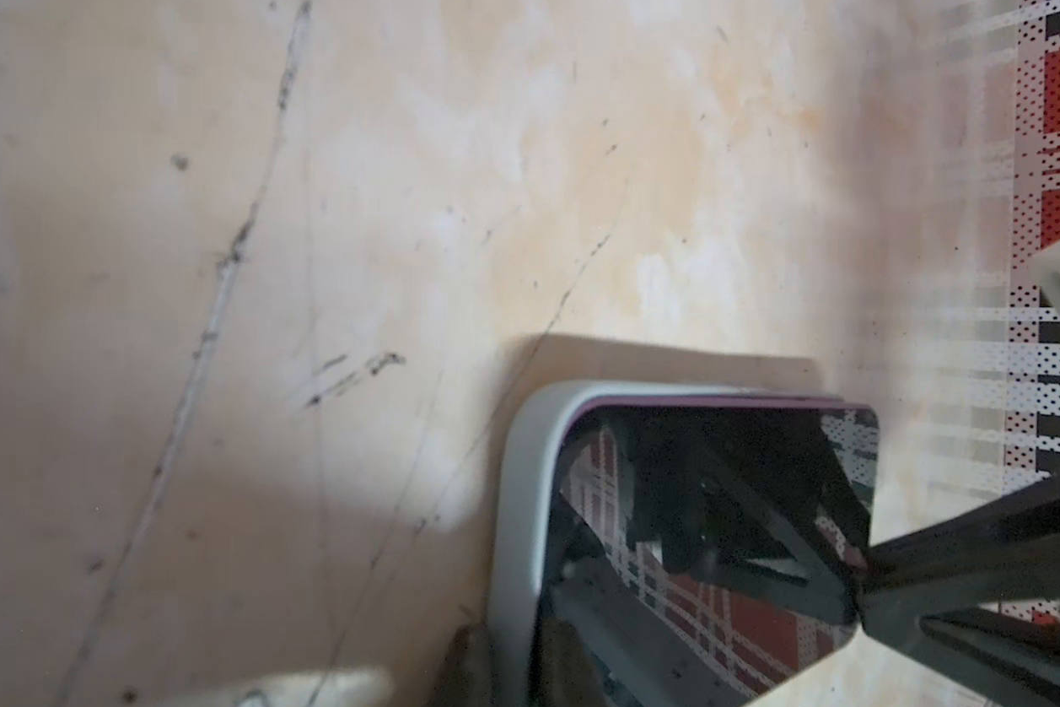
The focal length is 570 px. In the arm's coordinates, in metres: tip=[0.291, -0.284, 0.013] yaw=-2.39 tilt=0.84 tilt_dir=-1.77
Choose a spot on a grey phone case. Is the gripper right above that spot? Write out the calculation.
Grey phone case: pixel (525, 465)
Going straight down, the gripper lands at: (510, 664)
Gap right in the picture ≈ 0.004 m
Gap up in the picture ≈ 0.029 m
Picture right, in the arm's axes = (cos(yaw), sin(yaw)) = (cos(-2.39), sin(-2.39)) = (-0.731, -0.683)
Picture up, in the arm's axes = (-sin(yaw), cos(yaw)) = (0.683, -0.731)
Move = gap right * picture right + gap up * picture up = 0.004 * (-0.731, -0.683) + 0.029 * (0.683, -0.731) = (0.017, -0.024) m
Goal = tip + move = (0.291, -0.284) + (0.017, -0.024) = (0.308, -0.308) m
Distance to move = sqrt(0.017^2 + (-0.024)^2) = 0.029 m
Lined up (within 0.02 m)? 0.029 >= 0.02, so no
